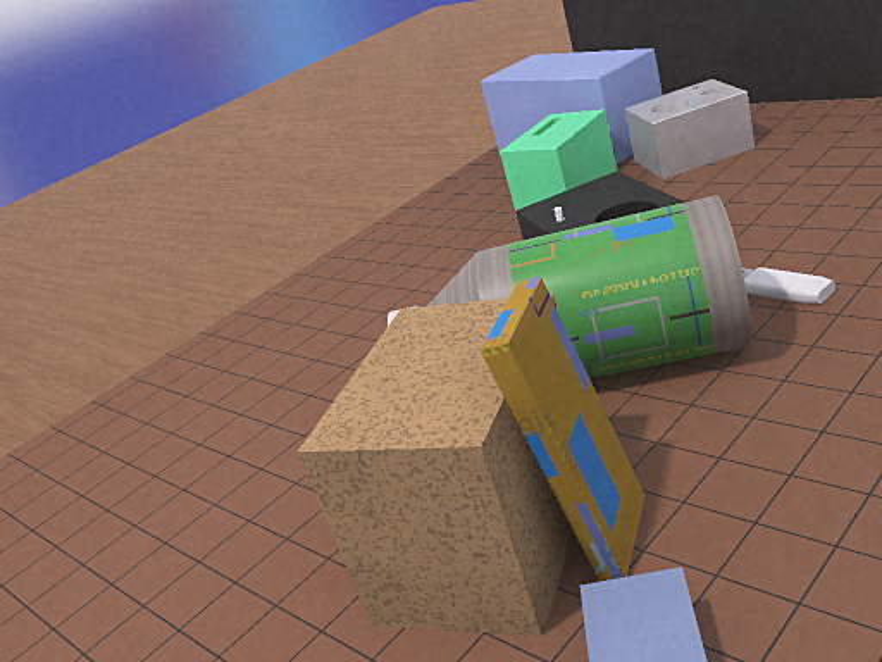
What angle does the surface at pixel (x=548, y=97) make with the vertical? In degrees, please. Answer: 0
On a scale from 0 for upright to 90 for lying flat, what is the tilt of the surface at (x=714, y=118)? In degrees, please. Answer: 0
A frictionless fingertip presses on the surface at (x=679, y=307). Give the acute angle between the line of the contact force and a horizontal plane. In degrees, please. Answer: 9
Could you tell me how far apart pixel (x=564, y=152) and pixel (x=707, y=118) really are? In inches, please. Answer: 3.8
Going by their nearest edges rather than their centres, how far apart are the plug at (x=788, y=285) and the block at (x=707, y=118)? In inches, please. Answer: 6.2
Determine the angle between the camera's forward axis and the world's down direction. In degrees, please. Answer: 64
